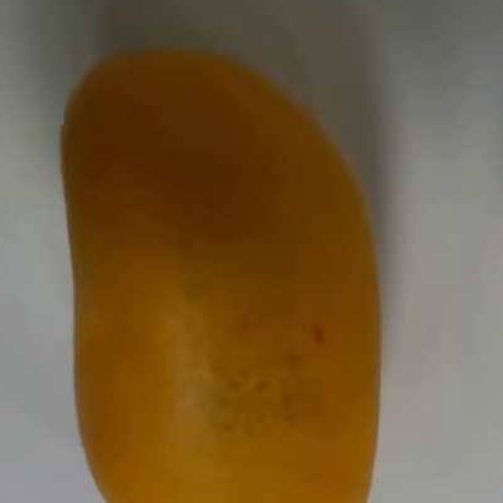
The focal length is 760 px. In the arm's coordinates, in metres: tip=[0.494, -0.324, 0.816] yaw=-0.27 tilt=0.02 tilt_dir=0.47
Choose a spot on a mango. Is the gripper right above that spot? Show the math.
Mango: at (223, 303)
Spot straight below the gripper: (239, 434)
Gap right in the picture ≈ -0.003 m
Gap up in the picture ≈ 0.022 m
Picture right, in the arm's axes = (cos(yaw), sin(yaw)) = (cos(-0.27), sin(-0.27)) = (0.964, -0.267)
Picture up, in the arm's axes = (-sin(yaw), cos(yaw)) = (0.267, 0.964)
Move = gap right × picture right + gap up × picture up = -0.003 × (0.964, -0.267) + 0.022 × (0.267, 0.964) = (0.003, 0.022) m
New position = tip + move = (0.494, -0.324) + (0.003, 0.022) = (0.497, -0.302) m
Length of the move = √(0.003² + 0.022²) = 0.022 m
Lined up (within 0.02 m)? 0.022 ≥ 0.02, so no
